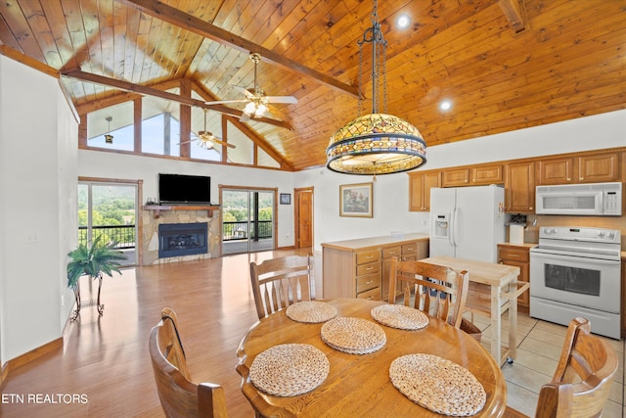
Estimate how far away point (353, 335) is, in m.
1.246
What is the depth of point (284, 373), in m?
0.982
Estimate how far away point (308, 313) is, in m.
1.544
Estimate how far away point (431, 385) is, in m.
0.900
